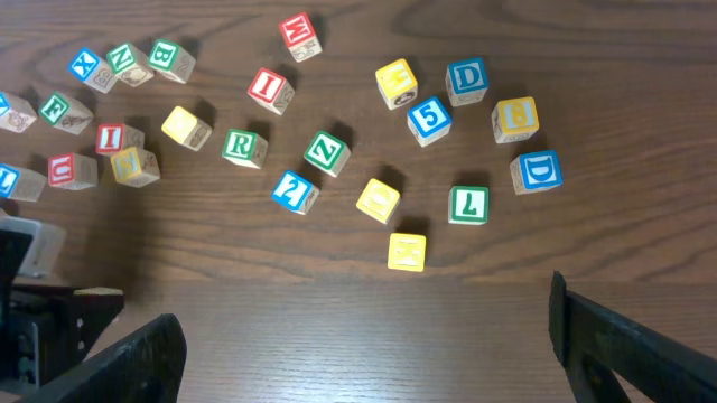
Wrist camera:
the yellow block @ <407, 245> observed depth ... 31.1 centimeters.
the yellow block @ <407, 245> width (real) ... 3.0 centimeters.
